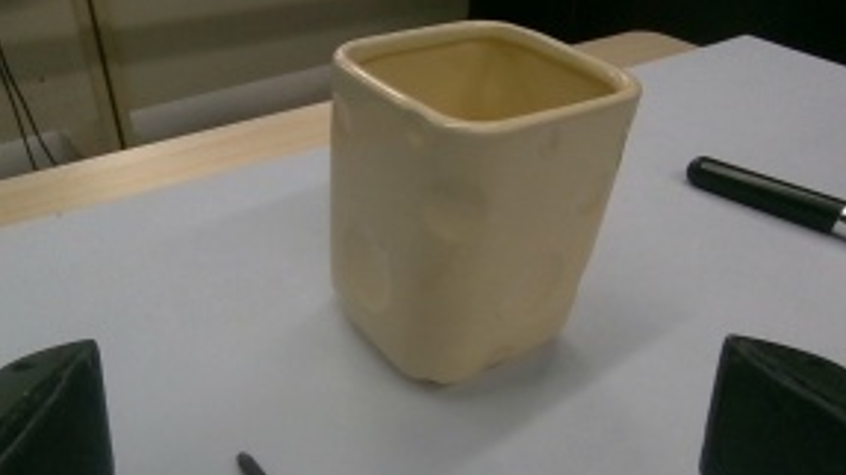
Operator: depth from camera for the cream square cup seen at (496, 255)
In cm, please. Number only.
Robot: 20.3
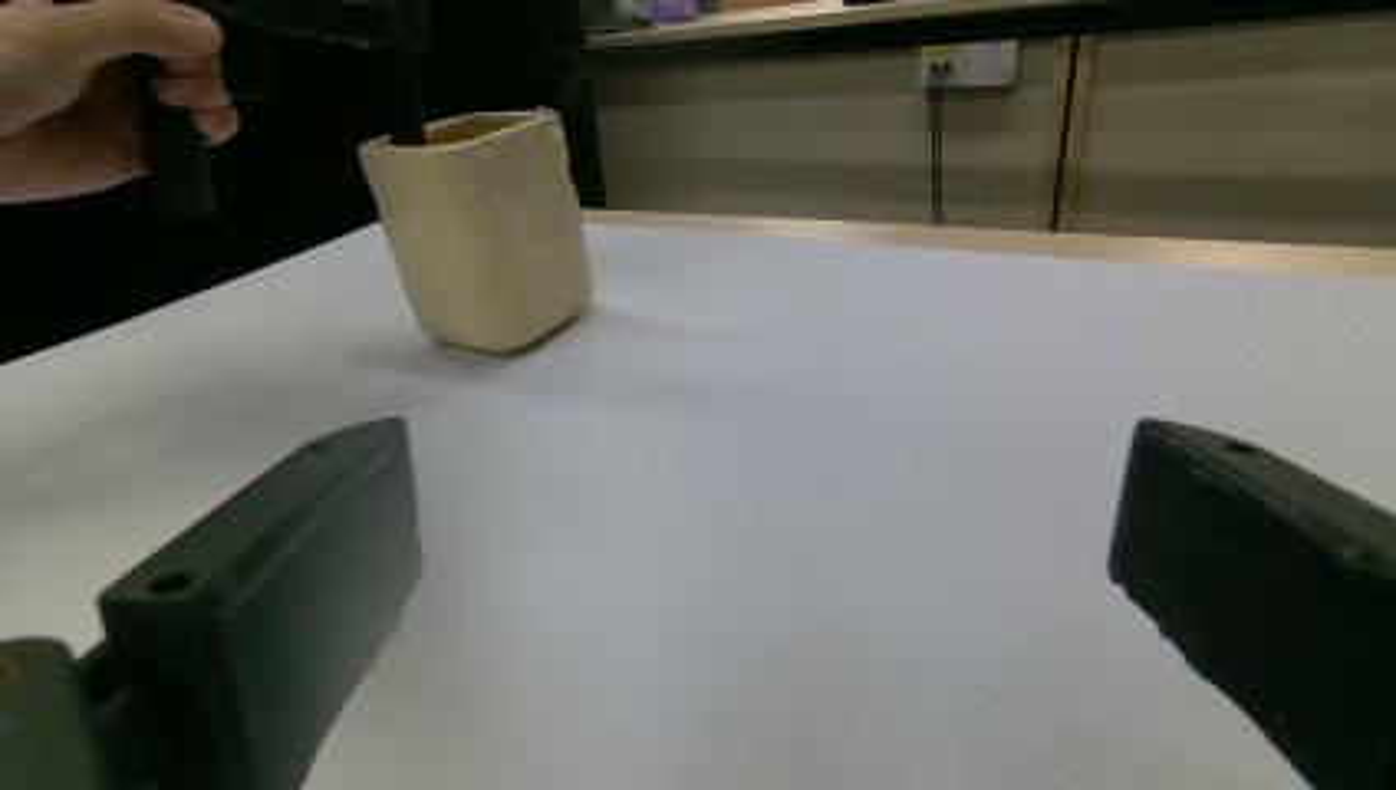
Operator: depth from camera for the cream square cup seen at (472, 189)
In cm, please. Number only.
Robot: 32.7
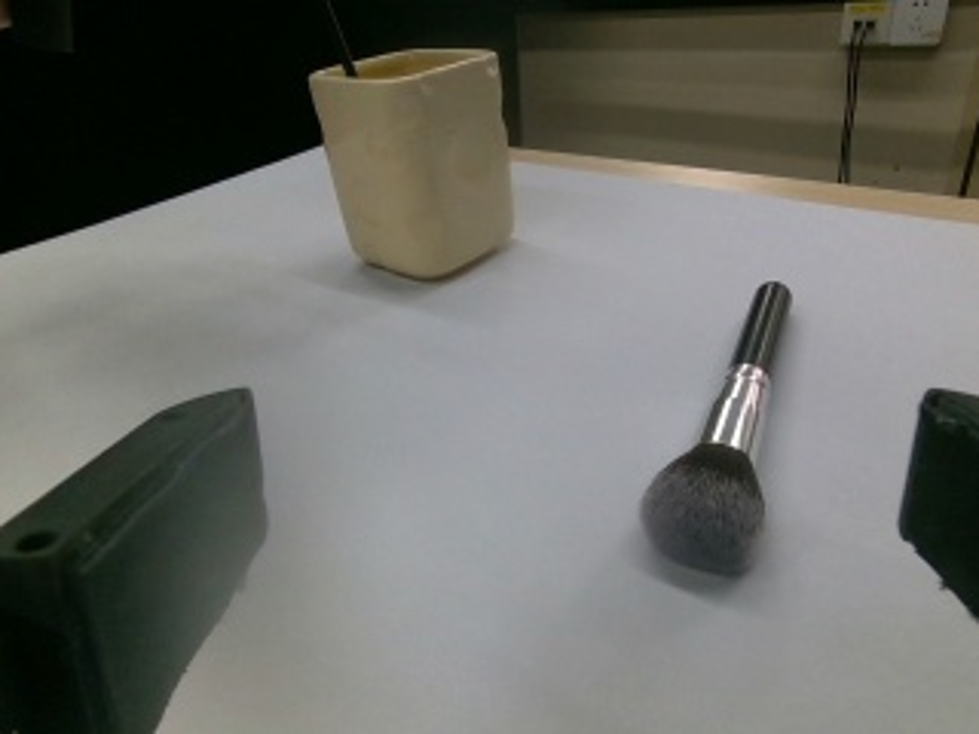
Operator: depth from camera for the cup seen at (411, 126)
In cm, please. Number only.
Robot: 32.3
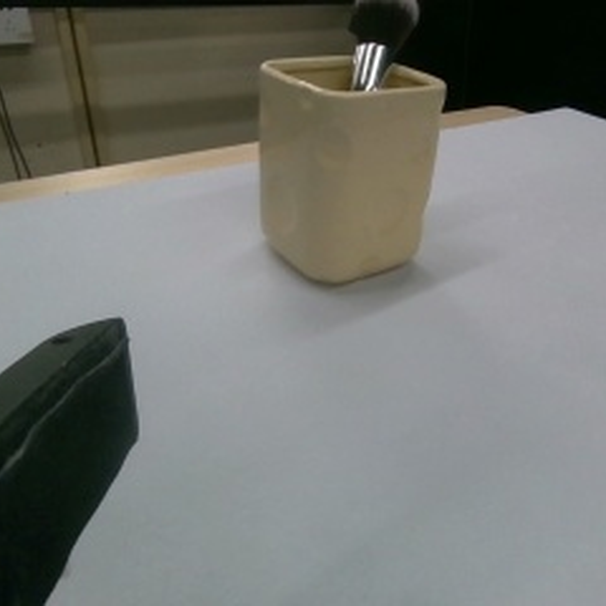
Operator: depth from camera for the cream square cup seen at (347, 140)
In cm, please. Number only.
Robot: 26.2
